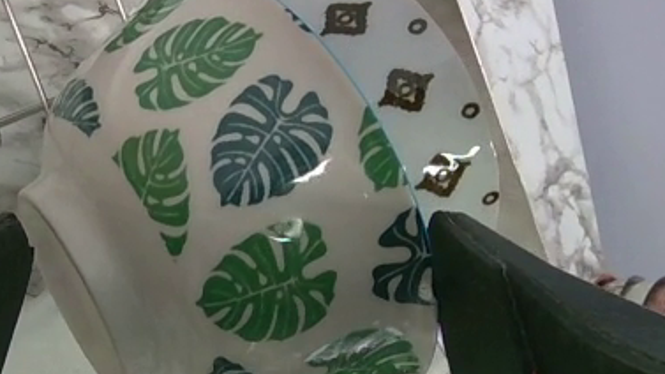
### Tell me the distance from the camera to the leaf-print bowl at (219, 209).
134 mm

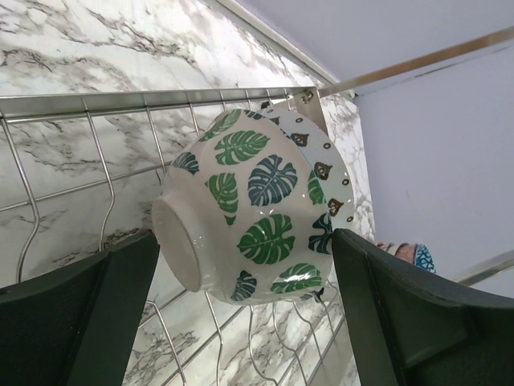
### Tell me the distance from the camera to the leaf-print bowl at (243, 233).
131 mm

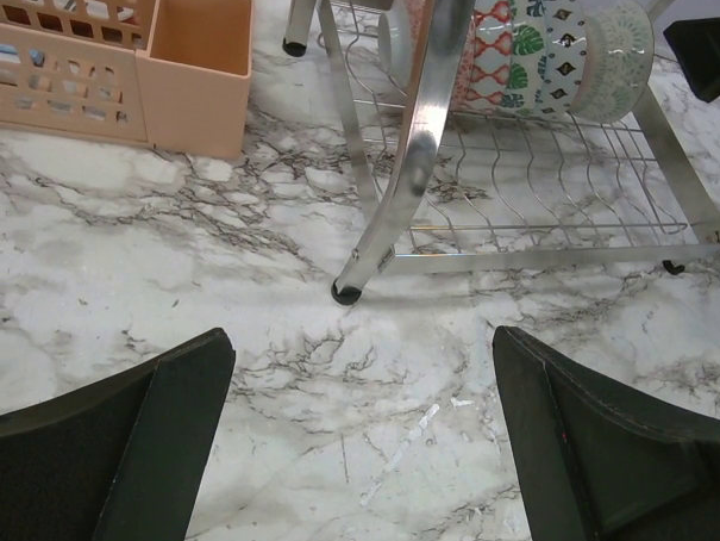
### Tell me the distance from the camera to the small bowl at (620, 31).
418 mm

